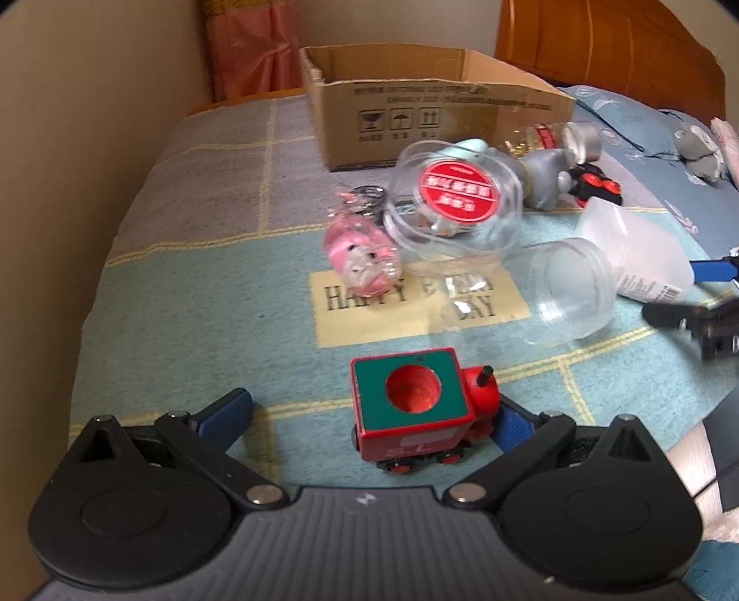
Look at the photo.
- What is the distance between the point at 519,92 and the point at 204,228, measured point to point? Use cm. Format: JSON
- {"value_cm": 28.3}
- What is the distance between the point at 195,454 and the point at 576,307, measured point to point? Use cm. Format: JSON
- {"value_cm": 17.3}
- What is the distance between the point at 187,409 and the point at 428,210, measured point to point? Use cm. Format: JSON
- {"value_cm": 15.3}
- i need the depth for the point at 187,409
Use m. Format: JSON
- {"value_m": 0.142}
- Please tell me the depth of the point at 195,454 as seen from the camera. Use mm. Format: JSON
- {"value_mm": 70}
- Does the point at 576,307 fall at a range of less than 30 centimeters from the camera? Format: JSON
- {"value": true}
